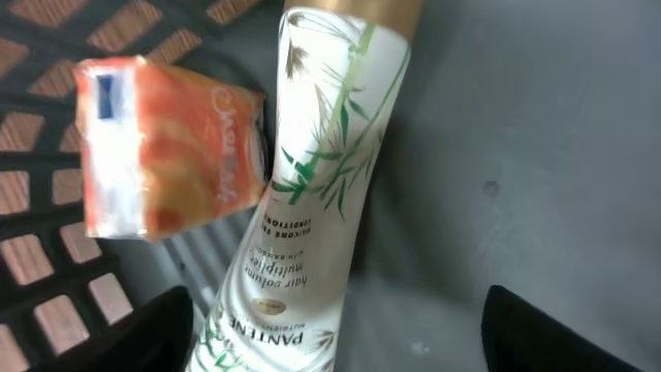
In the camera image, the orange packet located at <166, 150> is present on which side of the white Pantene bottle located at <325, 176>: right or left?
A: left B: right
A
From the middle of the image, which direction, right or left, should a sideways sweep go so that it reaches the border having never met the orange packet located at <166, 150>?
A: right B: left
A
